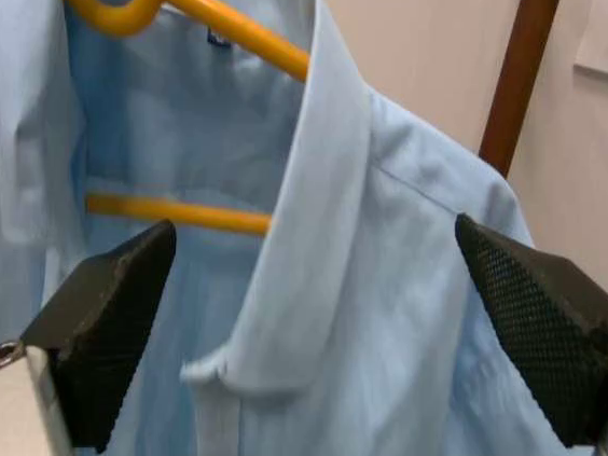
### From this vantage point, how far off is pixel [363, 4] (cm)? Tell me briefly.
Around 64.4 cm.

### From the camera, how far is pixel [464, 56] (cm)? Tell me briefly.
66.3 cm from the camera.

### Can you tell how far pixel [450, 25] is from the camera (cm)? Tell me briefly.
About 65.3 cm.

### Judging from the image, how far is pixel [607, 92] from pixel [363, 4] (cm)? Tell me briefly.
The distance is about 47.1 cm.

